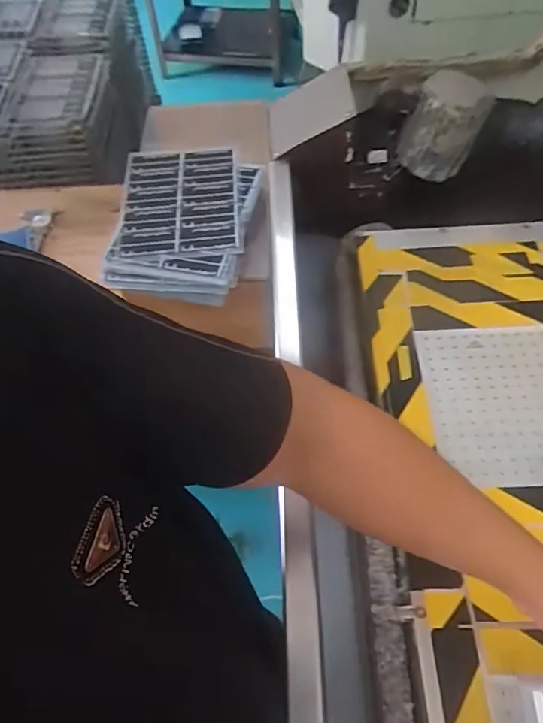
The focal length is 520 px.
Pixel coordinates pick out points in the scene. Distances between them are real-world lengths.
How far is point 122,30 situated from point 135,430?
84.22 inches

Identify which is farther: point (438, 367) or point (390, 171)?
point (390, 171)

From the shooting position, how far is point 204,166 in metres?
0.910

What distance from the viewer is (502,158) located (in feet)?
2.957

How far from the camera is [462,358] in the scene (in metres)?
0.622

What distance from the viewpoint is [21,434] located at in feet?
0.956

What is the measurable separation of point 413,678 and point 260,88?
2217 millimetres

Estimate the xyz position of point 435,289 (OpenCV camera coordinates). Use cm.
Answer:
(21.5, -9.5, 68.6)

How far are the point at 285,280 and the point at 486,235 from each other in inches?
11.90

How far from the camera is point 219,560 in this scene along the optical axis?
35.4 centimetres

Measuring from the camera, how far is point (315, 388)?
354mm

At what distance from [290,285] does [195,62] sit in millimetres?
1971

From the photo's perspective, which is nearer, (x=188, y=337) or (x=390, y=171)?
(x=188, y=337)

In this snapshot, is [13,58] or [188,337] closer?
[188,337]

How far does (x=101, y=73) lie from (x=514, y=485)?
60.22 inches

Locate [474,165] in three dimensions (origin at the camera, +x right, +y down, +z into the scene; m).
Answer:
(0.355, -0.343, 0.913)

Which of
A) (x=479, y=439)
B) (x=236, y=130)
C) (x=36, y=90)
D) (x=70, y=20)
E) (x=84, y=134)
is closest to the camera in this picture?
(x=479, y=439)

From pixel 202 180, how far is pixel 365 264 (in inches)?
13.68

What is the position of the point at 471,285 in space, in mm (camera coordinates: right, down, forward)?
(262, -100, 685)

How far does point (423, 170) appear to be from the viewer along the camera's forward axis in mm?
775

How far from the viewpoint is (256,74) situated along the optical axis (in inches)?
88.98

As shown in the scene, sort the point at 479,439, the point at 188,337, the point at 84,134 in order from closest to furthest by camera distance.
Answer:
the point at 188,337 → the point at 479,439 → the point at 84,134

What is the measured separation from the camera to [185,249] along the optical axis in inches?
31.63
